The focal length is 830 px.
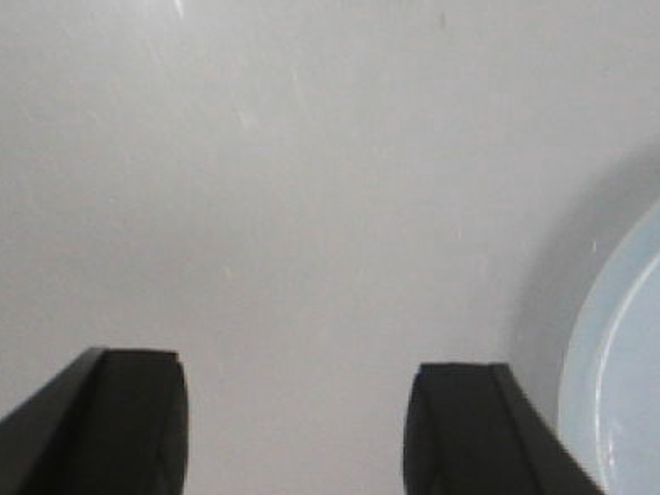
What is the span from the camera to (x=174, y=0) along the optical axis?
27.6cm

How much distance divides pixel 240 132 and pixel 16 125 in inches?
3.14

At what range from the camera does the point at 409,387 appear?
267 mm

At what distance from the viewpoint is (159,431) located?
0.099 metres

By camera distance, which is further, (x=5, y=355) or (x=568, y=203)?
(x=5, y=355)

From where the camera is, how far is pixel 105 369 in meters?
0.113

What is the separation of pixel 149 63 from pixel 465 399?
0.669 ft

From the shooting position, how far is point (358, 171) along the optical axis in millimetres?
269

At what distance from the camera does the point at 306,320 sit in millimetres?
271

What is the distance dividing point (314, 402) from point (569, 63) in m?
0.134

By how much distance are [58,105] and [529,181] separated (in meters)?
0.160

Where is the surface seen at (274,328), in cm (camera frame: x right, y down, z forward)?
(-1.8, 2.7, 27.3)

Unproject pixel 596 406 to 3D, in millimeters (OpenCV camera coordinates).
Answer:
(82, 49, 259)

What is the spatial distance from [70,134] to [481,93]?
13.9 centimetres

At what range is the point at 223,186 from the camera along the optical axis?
0.901 ft

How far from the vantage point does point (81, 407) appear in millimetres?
102

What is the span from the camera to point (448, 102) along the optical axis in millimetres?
265

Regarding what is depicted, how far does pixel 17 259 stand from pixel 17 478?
21.8cm

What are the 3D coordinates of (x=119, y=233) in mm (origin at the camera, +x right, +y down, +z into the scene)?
(-72, -5, 280)

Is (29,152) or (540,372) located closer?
(540,372)
